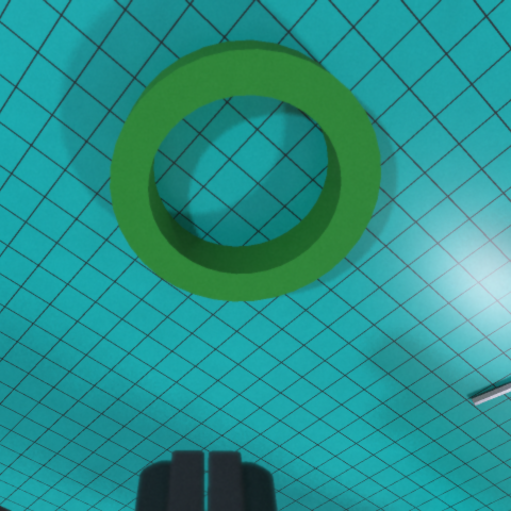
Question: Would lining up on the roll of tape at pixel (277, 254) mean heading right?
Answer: yes

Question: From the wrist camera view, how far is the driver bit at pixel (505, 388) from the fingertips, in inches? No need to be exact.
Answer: 10

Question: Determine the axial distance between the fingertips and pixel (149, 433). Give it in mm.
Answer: 141

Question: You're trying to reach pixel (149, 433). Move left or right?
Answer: left

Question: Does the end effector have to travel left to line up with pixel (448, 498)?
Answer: no

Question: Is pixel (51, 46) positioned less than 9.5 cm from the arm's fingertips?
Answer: no

